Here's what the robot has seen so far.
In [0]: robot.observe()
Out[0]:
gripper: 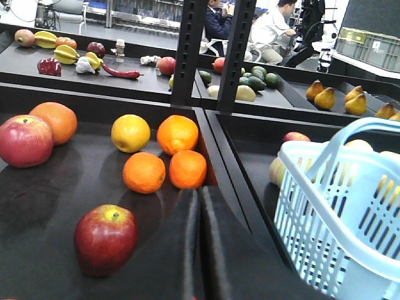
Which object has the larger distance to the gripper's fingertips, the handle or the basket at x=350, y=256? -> The handle
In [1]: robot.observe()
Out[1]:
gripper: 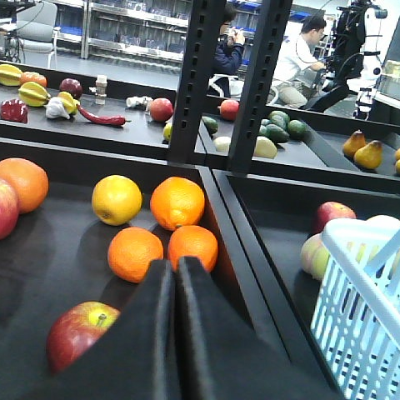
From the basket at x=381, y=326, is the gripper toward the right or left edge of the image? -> Left
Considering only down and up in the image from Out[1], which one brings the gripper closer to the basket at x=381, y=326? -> Down
